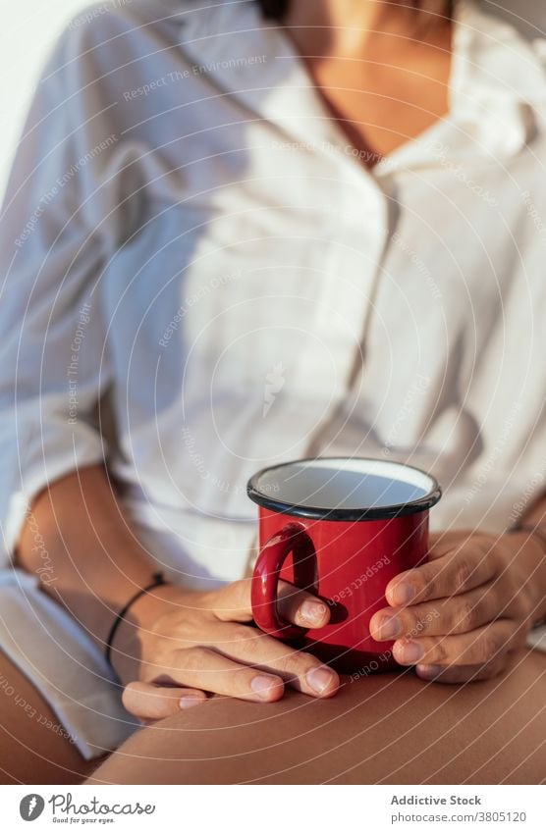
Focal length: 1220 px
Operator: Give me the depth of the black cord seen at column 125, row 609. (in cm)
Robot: 66.9 cm.
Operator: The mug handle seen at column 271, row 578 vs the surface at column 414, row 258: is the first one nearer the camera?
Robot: Yes.
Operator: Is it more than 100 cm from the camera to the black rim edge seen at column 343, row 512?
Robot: No.
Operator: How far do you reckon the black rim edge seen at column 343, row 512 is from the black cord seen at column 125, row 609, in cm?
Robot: 19.2 cm.
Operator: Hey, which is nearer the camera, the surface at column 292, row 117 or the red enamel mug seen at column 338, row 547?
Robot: The red enamel mug seen at column 338, row 547.
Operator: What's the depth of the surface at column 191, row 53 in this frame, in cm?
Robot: 73.3 cm.
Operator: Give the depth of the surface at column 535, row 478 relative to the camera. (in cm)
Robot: 75.1 cm.
